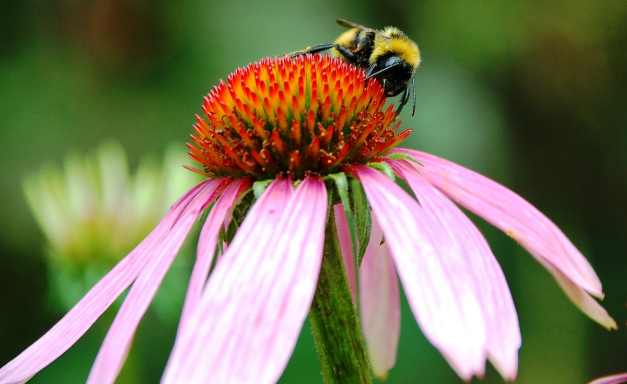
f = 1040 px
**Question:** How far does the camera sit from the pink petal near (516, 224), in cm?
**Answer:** 15.1 cm

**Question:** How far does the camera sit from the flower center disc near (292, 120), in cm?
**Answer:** 15.5 cm

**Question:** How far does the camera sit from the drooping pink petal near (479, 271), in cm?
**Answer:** 13.1 cm

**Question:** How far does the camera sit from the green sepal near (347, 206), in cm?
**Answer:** 13.7 cm

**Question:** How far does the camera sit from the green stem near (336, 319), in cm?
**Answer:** 14.3 cm

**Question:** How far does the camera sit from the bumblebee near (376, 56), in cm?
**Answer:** 17.8 cm

